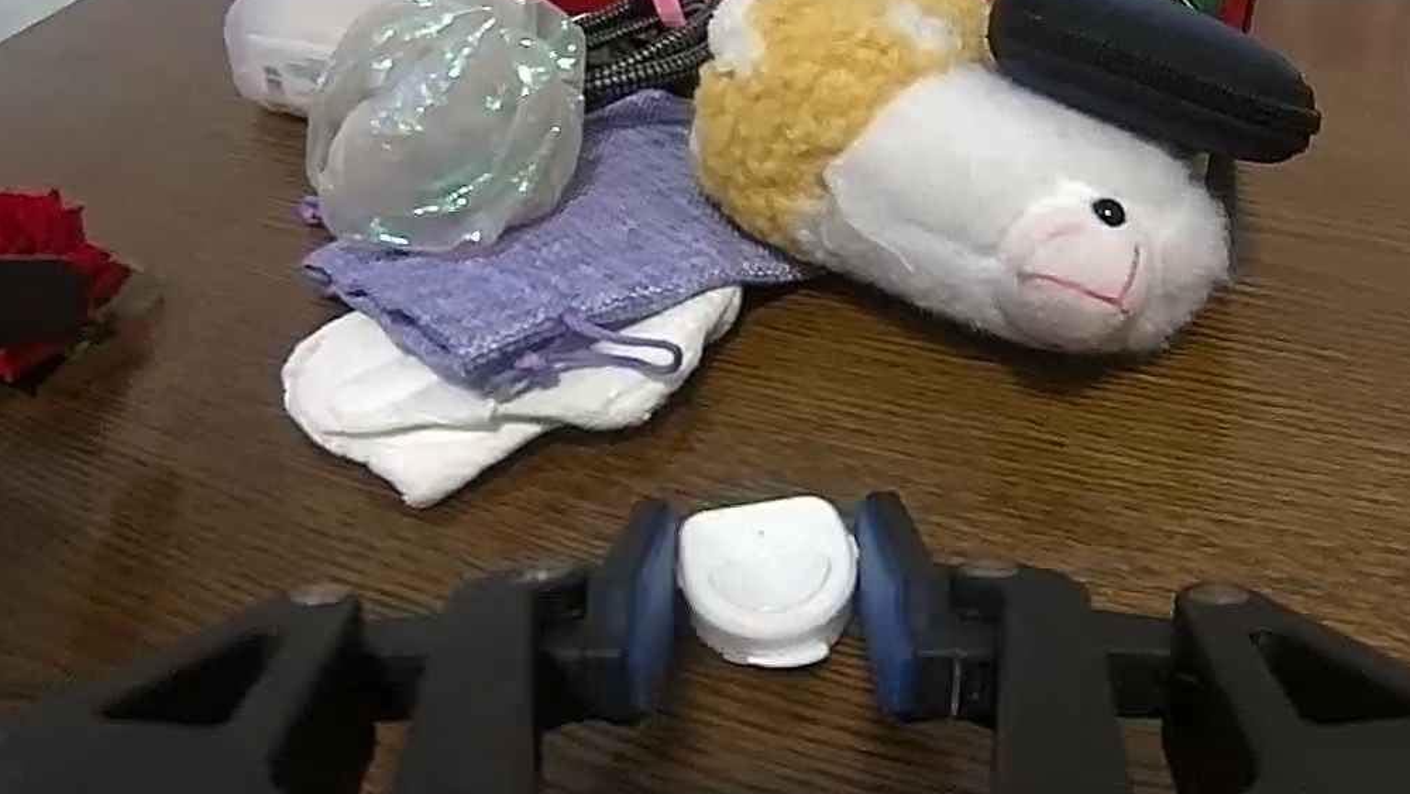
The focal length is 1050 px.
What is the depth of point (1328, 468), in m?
0.185
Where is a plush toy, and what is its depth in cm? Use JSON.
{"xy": [962, 161], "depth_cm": 19.8}
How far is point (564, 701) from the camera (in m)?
0.096
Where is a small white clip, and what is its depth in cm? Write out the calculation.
Position in the image: (764, 577)
Endpoints: (759, 502), (783, 668)
Size in the image = sqrt((783 - 759)^2 + (668 - 502)^2) = 168 px
True size ≈ 2.6 cm
Depth = focal length * true size / size in the image = 1050 * 2.6 / 168 = 16.2 cm
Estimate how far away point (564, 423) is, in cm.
19.2
